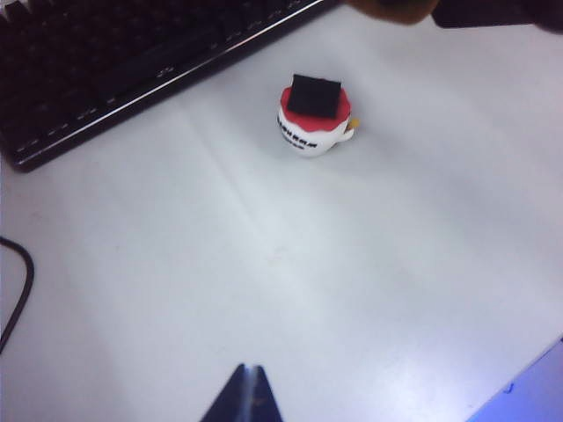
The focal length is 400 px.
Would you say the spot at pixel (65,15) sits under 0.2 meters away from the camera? No
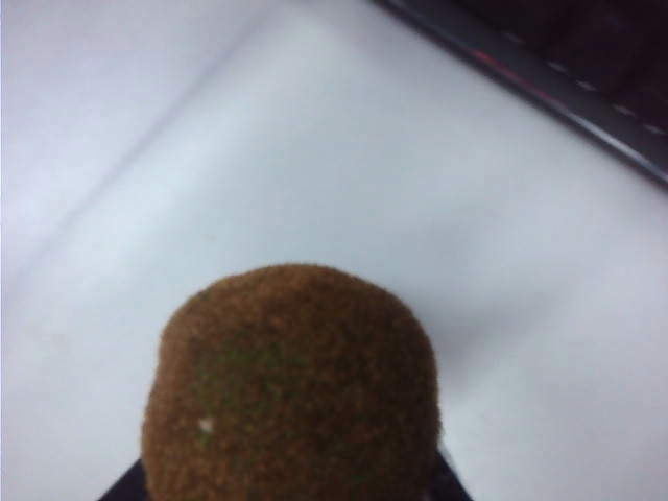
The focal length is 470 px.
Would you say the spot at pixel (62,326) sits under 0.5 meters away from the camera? Yes
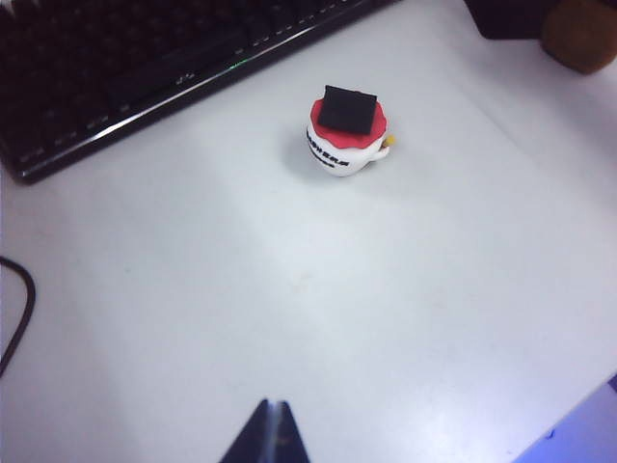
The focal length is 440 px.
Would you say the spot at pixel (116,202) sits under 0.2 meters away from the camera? No
